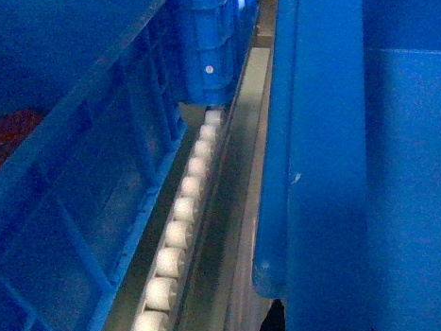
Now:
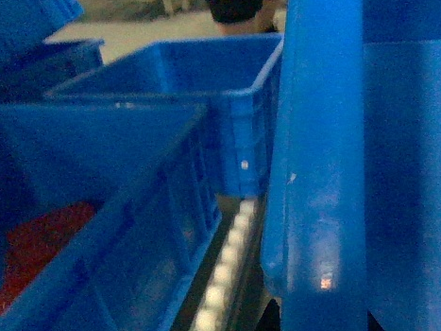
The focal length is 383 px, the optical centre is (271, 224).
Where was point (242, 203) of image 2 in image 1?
[207, 113]
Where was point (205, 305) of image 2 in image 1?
[174, 217]
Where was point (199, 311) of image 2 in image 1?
[169, 223]
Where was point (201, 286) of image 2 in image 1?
[169, 197]
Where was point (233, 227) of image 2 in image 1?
[199, 138]
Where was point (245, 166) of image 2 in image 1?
[209, 72]
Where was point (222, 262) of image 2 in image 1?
[189, 174]
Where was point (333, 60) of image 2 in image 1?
moved
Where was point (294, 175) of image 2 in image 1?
moved
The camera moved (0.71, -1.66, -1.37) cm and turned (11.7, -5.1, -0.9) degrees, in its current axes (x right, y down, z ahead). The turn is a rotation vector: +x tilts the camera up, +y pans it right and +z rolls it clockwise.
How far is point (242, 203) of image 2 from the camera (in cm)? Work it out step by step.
In image 1: (207, 113)
Lens distortion: small
Without the rotation = (207, 113) rotated by (-11.7, 5.1, 0.9) degrees = (244, 194)
Disparity in y = 194 − 203 = -9 px, too small to triangulate
Estimated depth ≈ 56.0 cm
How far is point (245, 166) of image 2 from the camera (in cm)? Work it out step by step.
In image 1: (209, 72)
Lens distortion: small
Without the rotation = (209, 72) rotated by (-11.7, 5.1, 0.9) degrees = (248, 157)
Disparity in y = 157 − 166 = -9 px, too small to triangulate
Estimated depth ≈ 54.7 cm
